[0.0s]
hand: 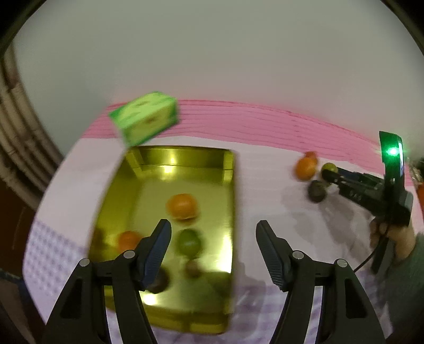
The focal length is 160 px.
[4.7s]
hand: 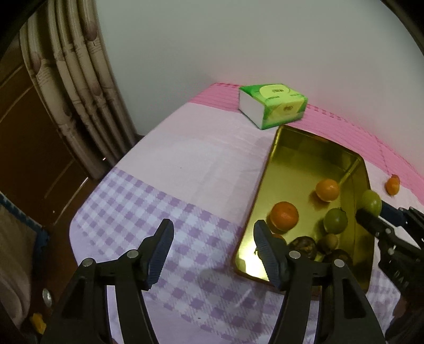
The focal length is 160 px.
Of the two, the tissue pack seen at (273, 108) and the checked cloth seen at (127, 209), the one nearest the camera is the checked cloth.
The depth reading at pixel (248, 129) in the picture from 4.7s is 31 cm.
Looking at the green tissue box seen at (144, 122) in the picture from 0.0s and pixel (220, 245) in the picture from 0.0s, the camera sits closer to pixel (220, 245) in the picture from 0.0s.
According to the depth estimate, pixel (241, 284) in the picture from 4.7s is 15 cm from the camera.
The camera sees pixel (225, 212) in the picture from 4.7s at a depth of 21 cm.
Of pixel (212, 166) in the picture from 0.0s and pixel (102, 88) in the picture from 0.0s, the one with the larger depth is pixel (102, 88) in the picture from 0.0s.
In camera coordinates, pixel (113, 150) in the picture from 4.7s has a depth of 92 cm.
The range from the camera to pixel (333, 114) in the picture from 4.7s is 35 cm.
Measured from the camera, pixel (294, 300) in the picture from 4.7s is 4 cm away.
